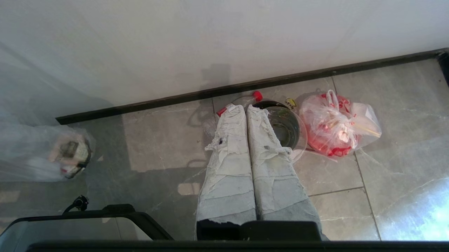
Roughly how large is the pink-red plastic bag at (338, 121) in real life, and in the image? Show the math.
Physical span ~ 18.8 cm
Opposite edges: (307, 132), (373, 111)
Span in pixels = sqrt((373 - 307)**2 + (132 - 111)**2) = 69 px
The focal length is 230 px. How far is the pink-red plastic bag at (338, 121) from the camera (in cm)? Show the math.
Depth = focal length * physical span / span in pixels = 230 * 18.8 / 69 = 62.7 cm
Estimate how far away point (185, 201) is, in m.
0.685
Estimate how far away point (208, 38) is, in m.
0.480
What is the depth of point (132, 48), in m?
0.468
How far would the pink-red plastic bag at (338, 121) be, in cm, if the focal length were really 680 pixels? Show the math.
Depth = focal length * physical span / span in pixels = 680 * 18.8 / 69 = 185.3 cm
